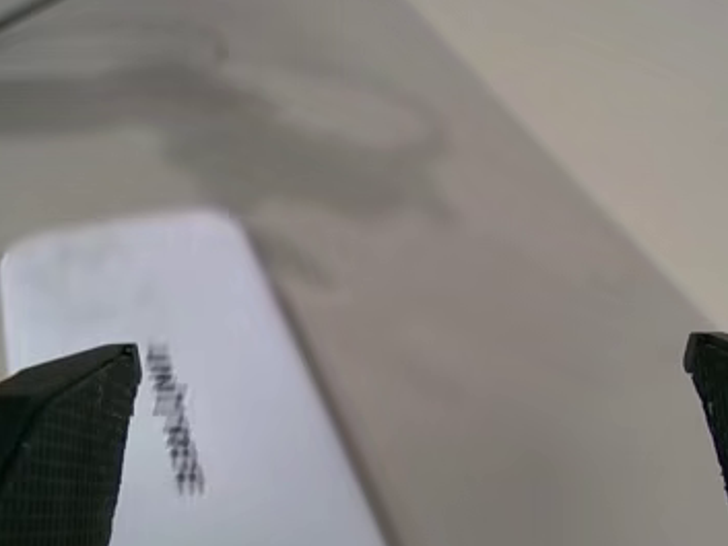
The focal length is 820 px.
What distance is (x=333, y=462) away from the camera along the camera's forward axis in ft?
0.80

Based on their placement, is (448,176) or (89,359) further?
(448,176)

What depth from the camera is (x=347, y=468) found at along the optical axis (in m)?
0.24

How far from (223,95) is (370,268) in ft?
0.54

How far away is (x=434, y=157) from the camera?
430 mm

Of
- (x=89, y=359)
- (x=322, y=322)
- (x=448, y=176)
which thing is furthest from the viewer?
(x=448, y=176)

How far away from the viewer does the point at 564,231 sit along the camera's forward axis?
0.39 metres

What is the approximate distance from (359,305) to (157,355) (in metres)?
0.09

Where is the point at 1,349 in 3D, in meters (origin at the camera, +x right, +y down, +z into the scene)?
(-0.134, 0.028, 0.297)

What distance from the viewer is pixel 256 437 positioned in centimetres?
25.0

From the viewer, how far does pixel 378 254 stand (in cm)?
35.5

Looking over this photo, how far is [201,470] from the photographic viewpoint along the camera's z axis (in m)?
0.24

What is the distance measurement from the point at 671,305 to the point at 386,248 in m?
0.13

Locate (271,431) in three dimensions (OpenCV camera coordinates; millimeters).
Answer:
(-29, 50, 253)

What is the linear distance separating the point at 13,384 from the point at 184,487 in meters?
0.16

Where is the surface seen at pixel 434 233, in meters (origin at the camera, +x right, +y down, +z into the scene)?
(0.032, -0.018, 0.373)

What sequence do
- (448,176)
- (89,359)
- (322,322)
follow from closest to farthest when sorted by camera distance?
(89,359) → (322,322) → (448,176)

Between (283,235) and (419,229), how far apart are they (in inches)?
2.48

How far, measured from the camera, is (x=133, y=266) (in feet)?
1.02

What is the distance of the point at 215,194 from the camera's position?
0.38 metres

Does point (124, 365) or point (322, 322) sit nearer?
point (124, 365)

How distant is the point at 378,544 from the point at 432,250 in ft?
0.54
